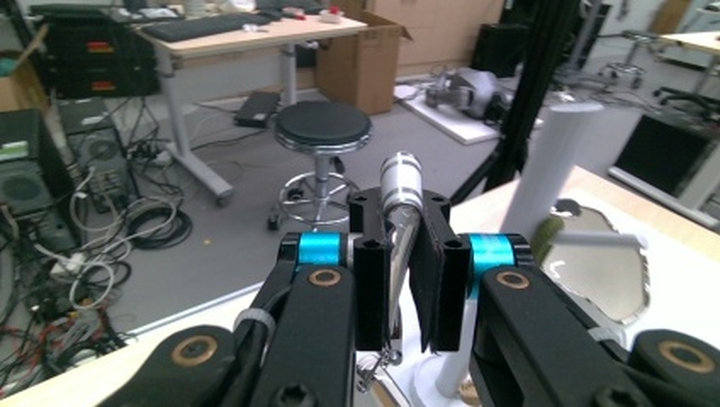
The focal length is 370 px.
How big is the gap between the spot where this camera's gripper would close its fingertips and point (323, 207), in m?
1.208

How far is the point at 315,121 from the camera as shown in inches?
46.73

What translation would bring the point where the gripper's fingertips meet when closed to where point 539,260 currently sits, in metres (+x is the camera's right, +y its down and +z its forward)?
(0.084, 0.024, 0.079)

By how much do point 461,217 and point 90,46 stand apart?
239.8cm

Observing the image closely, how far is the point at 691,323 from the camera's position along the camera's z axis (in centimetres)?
40.3

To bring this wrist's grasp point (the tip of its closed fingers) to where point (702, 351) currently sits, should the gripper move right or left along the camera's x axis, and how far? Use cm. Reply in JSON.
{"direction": "right", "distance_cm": 4.1}

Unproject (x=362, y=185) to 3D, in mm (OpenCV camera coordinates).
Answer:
(17, -73, 1639)

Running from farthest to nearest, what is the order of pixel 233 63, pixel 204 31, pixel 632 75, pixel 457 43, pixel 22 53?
pixel 632 75 → pixel 457 43 → pixel 22 53 → pixel 233 63 → pixel 204 31

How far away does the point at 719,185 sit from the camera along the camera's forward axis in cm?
163.8

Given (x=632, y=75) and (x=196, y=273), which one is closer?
(x=196, y=273)

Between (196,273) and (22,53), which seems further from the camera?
(22,53)

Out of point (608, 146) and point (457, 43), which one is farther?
point (457, 43)

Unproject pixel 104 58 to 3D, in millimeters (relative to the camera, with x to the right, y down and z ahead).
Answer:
(-1467, -830, 2102)

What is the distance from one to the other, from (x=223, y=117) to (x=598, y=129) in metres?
2.407

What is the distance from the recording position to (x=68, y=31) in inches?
77.15

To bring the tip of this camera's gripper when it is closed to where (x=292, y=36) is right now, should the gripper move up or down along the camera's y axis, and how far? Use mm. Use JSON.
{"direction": "up", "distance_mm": 588}

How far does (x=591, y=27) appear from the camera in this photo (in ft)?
10.324

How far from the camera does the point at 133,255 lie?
1206 mm

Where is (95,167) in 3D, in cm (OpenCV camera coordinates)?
(-93.7, -12.5, 130.0)

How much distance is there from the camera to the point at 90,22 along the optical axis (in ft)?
6.487

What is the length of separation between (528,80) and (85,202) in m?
1.678

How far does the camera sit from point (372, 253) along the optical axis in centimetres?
8.2

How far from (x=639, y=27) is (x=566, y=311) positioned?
183.21 inches

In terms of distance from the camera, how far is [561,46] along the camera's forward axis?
1.198 m

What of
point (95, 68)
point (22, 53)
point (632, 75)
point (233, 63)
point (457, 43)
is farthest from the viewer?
point (632, 75)

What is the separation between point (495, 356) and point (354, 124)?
114.9 centimetres

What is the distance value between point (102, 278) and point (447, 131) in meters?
1.793
